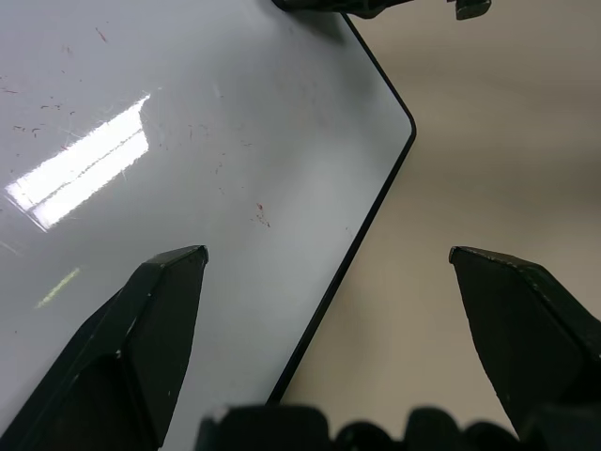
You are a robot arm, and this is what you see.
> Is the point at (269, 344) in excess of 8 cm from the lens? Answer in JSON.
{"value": true}
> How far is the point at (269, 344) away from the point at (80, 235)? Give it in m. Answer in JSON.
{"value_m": 0.072}
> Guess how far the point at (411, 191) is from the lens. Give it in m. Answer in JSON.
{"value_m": 0.214}
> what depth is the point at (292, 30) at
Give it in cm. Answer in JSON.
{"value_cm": 18.5}
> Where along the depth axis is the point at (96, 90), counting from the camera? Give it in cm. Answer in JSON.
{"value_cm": 11.6}
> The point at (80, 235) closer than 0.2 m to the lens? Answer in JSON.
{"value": true}
